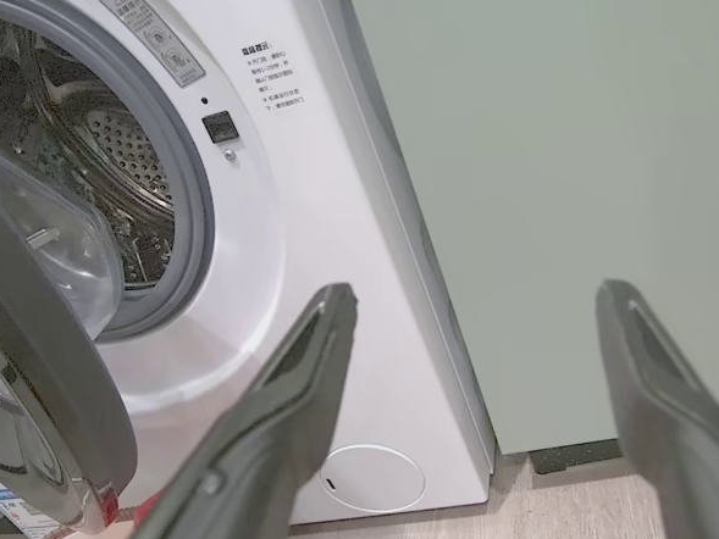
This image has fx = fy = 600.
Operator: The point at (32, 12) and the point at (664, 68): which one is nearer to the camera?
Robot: Closer: the point at (664, 68)
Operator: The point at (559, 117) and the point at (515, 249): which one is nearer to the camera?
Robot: Closer: the point at (559, 117)
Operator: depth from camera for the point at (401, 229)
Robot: Maybe 52 cm.
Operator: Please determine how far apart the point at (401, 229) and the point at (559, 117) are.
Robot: Straight line: 16 cm.
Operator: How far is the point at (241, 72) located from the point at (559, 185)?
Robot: About 26 cm apart.
